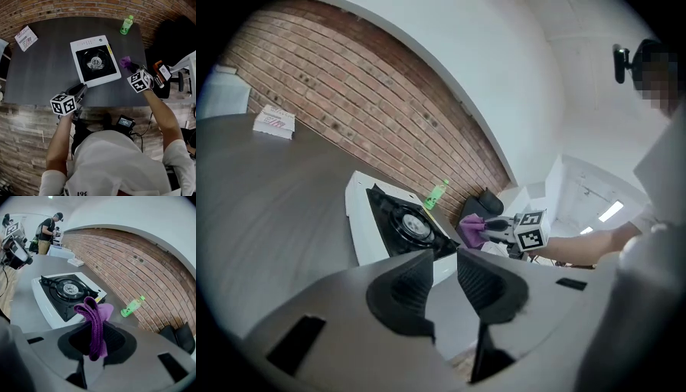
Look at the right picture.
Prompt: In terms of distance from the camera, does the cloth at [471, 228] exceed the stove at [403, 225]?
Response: yes

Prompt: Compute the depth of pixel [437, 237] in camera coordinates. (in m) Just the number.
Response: 0.303

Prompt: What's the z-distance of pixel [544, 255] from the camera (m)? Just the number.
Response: 0.239

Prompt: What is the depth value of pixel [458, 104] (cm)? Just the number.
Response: 66.5

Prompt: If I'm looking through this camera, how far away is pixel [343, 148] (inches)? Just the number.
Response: 20.0

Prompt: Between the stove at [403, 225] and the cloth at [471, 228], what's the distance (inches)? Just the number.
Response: 8.1

